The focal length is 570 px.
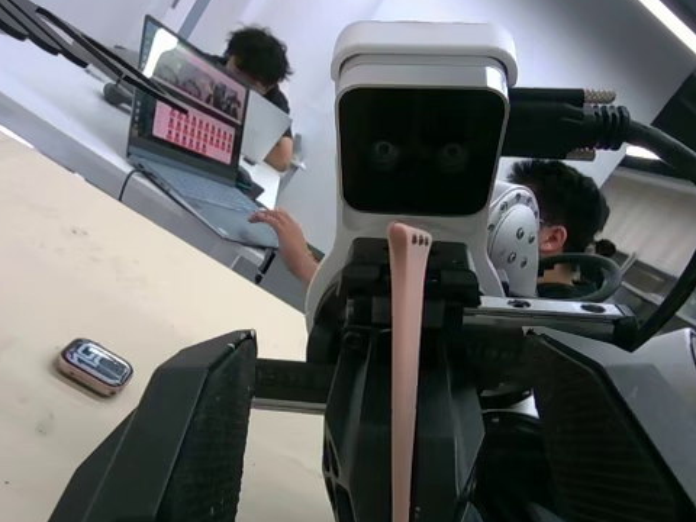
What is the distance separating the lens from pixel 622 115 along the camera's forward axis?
0.15 metres

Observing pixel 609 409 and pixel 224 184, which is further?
pixel 224 184

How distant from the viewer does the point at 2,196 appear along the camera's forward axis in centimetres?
47.5

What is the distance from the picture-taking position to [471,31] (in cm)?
14.9

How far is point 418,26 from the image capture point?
15.1 centimetres

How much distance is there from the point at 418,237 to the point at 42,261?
1.311 feet

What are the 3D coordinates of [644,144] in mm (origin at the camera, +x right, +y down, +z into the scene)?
(78, -31, 152)

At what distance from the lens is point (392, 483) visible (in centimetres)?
9.6

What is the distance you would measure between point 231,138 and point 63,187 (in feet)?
1.98

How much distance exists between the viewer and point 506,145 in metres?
0.16

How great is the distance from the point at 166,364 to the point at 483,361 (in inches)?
3.82

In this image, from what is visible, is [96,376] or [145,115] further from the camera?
[145,115]

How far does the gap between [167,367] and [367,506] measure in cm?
4.5

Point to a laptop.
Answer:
[196,106]

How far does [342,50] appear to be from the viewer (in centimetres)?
14.7

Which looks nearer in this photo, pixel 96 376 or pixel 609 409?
pixel 609 409

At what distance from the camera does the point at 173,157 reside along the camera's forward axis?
1023mm

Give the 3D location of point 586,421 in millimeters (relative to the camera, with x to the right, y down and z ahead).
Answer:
(32, 22, 76)
